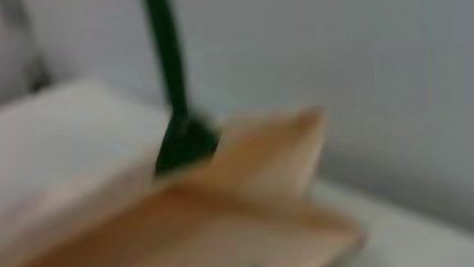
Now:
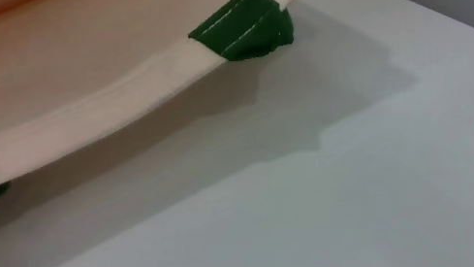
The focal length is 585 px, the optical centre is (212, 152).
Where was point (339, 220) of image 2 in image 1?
out of view
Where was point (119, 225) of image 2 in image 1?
out of view
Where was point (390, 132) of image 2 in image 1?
out of view
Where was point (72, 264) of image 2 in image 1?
out of view
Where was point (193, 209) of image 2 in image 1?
out of view
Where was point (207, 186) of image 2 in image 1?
out of view
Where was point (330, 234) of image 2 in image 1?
out of view
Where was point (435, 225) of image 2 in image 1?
out of view
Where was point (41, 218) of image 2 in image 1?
out of view
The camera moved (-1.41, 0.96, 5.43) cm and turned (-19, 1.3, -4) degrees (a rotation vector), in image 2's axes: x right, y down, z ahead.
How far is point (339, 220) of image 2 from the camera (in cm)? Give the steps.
In image 1: out of view, so can't triangulate
Depth by eye ≈ 25.4 cm
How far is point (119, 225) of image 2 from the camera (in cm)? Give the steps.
In image 1: out of view, so can't triangulate
Depth by eye ≈ 26.6 cm
